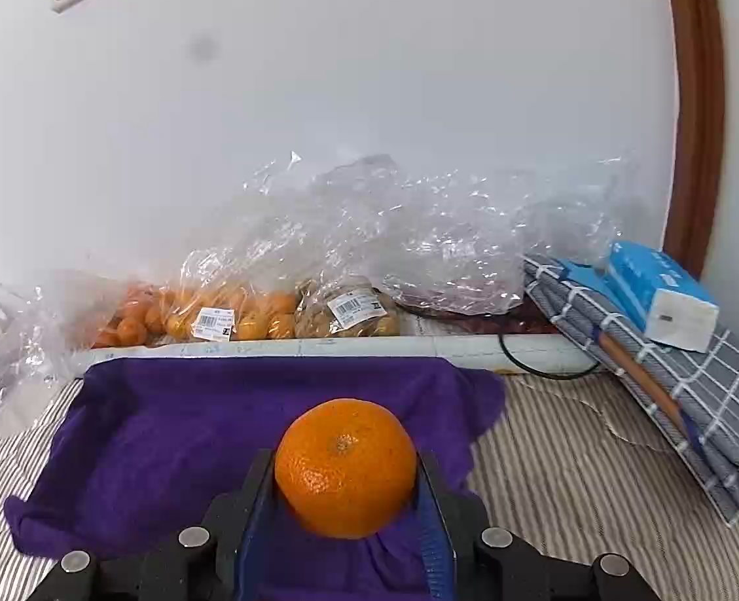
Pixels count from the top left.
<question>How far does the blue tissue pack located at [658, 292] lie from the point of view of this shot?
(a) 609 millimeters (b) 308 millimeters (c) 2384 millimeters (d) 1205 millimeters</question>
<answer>b</answer>
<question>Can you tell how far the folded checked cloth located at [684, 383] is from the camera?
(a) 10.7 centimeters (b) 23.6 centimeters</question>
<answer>b</answer>
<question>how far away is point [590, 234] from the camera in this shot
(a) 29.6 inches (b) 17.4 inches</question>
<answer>b</answer>
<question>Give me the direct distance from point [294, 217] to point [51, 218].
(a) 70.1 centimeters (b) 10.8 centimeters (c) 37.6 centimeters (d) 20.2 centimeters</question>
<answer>c</answer>
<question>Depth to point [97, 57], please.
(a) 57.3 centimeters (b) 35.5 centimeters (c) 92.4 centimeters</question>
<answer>b</answer>
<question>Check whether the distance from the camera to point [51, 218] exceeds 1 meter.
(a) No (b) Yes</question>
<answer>a</answer>
